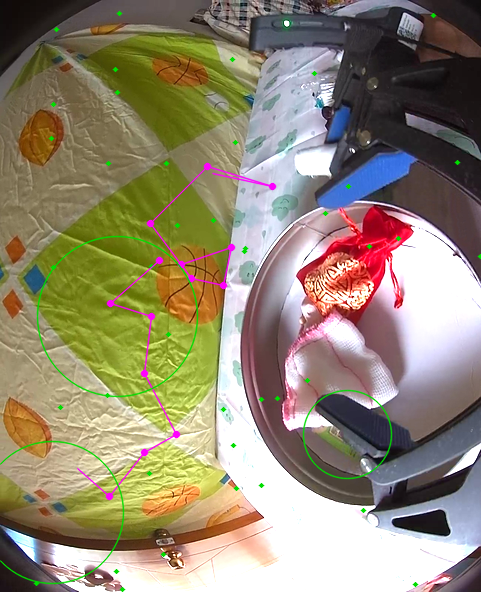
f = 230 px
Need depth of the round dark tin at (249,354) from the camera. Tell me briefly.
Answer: Close to 10.9in.
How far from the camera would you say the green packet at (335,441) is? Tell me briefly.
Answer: About 7.2in from the camera.
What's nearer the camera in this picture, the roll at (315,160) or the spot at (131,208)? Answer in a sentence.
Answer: The nearer one is the roll at (315,160).
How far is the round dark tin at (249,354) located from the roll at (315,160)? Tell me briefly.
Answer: Just about 9.2in.
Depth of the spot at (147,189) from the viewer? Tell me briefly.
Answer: Around 13.0in.
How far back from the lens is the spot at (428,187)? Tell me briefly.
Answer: Roughly 5.6in from the viewpoint.
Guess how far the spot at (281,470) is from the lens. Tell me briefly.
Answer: 11.4in from the camera.
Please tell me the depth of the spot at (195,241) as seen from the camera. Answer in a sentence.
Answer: It's roughly 15.9in from the lens.
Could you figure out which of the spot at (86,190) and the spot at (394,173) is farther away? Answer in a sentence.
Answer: The spot at (86,190) is further away.
